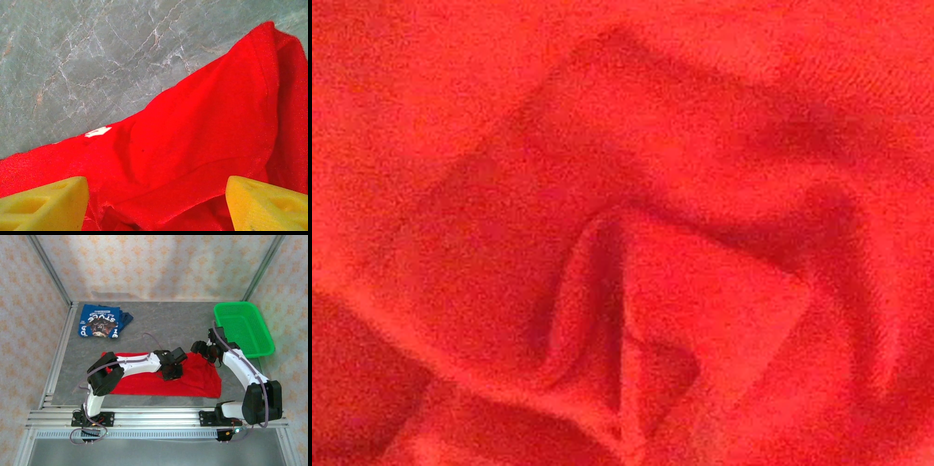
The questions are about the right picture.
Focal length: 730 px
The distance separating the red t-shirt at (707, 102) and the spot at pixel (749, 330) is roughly 29 mm.
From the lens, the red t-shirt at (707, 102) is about 87 mm away.
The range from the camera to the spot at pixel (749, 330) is 91 mm.
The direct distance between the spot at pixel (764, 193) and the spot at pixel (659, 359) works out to 25 mm.
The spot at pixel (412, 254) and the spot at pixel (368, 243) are 5 mm apart.
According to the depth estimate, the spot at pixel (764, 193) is 92 mm from the camera.
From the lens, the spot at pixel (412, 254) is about 81 mm away.
